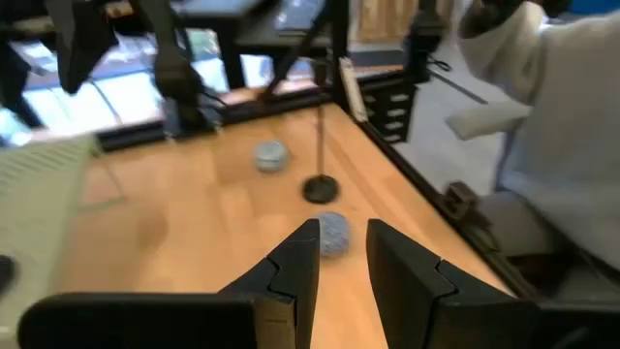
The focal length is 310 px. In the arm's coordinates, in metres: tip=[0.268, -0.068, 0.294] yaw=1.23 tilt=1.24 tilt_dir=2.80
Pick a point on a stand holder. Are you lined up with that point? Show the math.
Stand holder: pixel (320, 192)
Spot straight below the gripper: below the picture
Offset right in the picture ≈ -0.004 m
Offset up in the picture ≈ 0.341 m
Picture right, in the arm's axes = (cos(yaw), sin(yaw)) = (cos(1.23), sin(1.23)) = (0.334, 0.942)
Picture up, in the arm's axes = (-sin(yaw), cos(yaw)) = (-0.942, 0.334)
Move = offset right × picture right + offset up × picture up = -0.004 × (0.334, 0.942) + 0.341 × (-0.942, 0.334) = (-0.323, 0.110) m
Goal = tip + move = (0.268, -0.068) + (-0.323, 0.110) = (-0.055, 0.042) m
Length of the move = √((-0.323)² + 0.110²) = 0.341 m
Lined up (within 0.02 m)? 0.341 ≥ 0.02, so no
